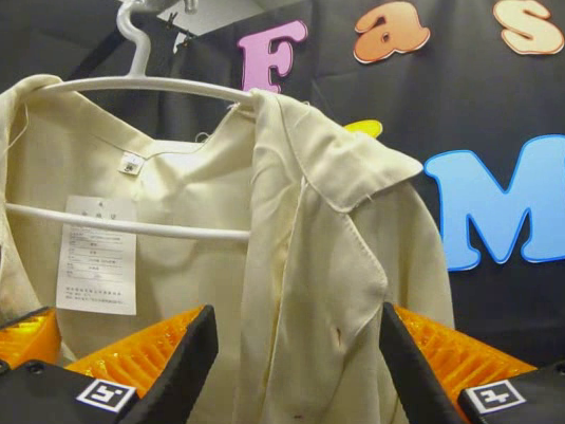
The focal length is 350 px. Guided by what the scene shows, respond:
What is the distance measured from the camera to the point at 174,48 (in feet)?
4.07

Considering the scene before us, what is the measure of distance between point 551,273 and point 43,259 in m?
0.77

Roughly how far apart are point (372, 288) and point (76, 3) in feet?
4.47

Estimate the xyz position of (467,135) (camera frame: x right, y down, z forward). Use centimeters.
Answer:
(40.7, -17.9, 64.7)

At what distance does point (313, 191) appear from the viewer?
0.17m

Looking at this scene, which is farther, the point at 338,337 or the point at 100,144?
the point at 100,144

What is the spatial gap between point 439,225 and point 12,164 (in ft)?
2.30

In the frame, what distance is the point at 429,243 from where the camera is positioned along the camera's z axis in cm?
18.1

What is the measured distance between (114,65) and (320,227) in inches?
47.45

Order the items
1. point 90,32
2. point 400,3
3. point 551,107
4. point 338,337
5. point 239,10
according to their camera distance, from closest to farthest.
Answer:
point 338,337 → point 551,107 → point 400,3 → point 90,32 → point 239,10

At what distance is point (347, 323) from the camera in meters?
0.16

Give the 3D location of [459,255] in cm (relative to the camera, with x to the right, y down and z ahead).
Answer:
(35.8, 11.1, 62.2)

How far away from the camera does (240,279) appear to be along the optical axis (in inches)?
7.39

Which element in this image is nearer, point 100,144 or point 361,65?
point 100,144

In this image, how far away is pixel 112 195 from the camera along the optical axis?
0.704 ft

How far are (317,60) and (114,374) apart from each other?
3.215ft

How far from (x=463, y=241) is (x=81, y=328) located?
0.66 meters

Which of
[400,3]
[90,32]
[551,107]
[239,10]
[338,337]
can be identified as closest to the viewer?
[338,337]

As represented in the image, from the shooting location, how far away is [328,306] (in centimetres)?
16.5

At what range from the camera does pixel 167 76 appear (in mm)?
1197

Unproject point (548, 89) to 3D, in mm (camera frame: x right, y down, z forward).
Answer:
(608, -293, 547)

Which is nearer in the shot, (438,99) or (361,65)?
(438,99)

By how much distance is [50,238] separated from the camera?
18.0 cm
